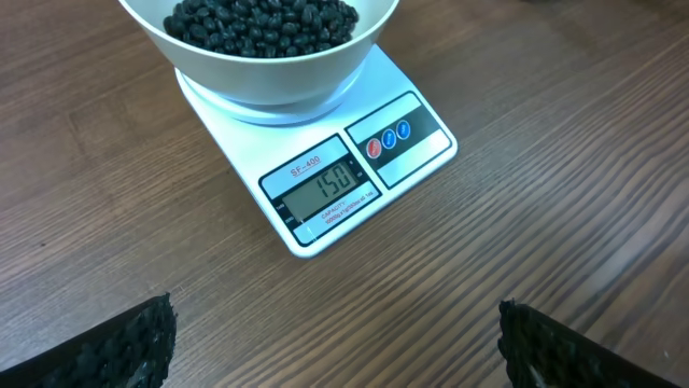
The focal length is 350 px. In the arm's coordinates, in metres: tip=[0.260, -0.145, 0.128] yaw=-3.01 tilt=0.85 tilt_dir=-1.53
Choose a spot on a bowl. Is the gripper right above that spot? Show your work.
Bowl: pixel (256, 81)
Spot straight below the gripper: (322, 329)
Offset right in the picture ~ -0.042 m
Offset up in the picture ~ 0.120 m
Picture right, in the arm's axes = (cos(yaw), sin(yaw)) = (cos(-3.01), sin(-3.01)) = (-0.991, -0.131)
Picture up, in the arm's axes = (-sin(yaw), cos(yaw)) = (0.131, -0.991)
Move = offset right * picture right + offset up * picture up = -0.042 * (-0.991, -0.131) + 0.120 * (0.131, -0.991) = (0.057, -0.113) m
New position = tip + move = (0.260, -0.145) + (0.057, -0.113) = (0.317, -0.258) m
Length of the move = sqrt(0.057**2 + (-0.113)**2) = 0.127 m
Lined up (within 0.02 m)? 0.127 >= 0.02, so no
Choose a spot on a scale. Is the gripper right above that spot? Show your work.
Scale: pixel (328, 154)
Spot straight below the gripper: (322, 329)
Offset right in the picture ~ 0.000 m
Offset up in the picture ~ 0.115 m
Picture right, in the arm's axes = (cos(yaw), sin(yaw)) = (cos(-3.01), sin(-3.01)) = (-0.991, -0.131)
Picture up, in the arm's axes = (-sin(yaw), cos(yaw)) = (0.131, -0.991)
Move = offset right * picture right + offset up * picture up = 0.000 * (-0.991, -0.131) + 0.115 * (0.131, -0.991) = (0.015, -0.114) m
New position = tip + move = (0.260, -0.145) + (0.015, -0.114) = (0.275, -0.259) m
Length of the move = sqrt(0.015**2 + (-0.114)**2) = 0.115 m
Lined up (within 0.02 m)? 0.115 >= 0.02, so no
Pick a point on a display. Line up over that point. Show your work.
Display: pixel (336, 181)
Spot straight below the gripper: (322, 329)
Offset right in the picture ~ 0.007 m
Offset up in the picture ~ 0.095 m
Picture right, in the arm's axes = (cos(yaw), sin(yaw)) = (cos(-3.01), sin(-3.01)) = (-0.991, -0.131)
Picture up, in the arm's axes = (-sin(yaw), cos(yaw)) = (0.131, -0.991)
Move = offset right * picture right + offset up * picture up = 0.007 * (-0.991, -0.131) + 0.095 * (0.131, -0.991) = (0.006, -0.095) m
New position = tip + move = (0.260, -0.145) + (0.006, -0.095) = (0.266, -0.240) m
Length of the move = sqrt(0.006**2 + (-0.095)**2) = 0.095 m
Lined up to begin with (within 0.02 m)? 0.095 >= 0.02, so no
